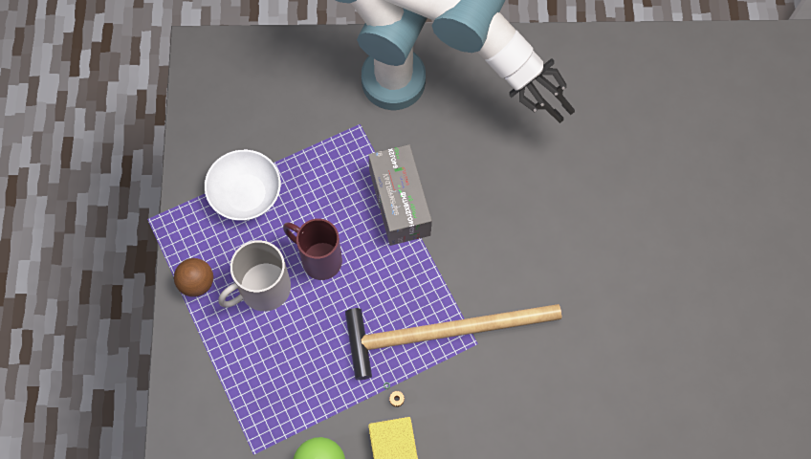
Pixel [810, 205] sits 1.80 m from the camera.
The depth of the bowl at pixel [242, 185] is 1.80 m.
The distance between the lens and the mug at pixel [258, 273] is 1.74 m.
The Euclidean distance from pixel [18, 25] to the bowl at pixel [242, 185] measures 1.41 m.
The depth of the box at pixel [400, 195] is 1.72 m.
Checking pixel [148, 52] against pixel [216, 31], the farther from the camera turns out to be pixel [148, 52].
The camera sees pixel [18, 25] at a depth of 2.88 m.
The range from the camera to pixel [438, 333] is 1.69 m.
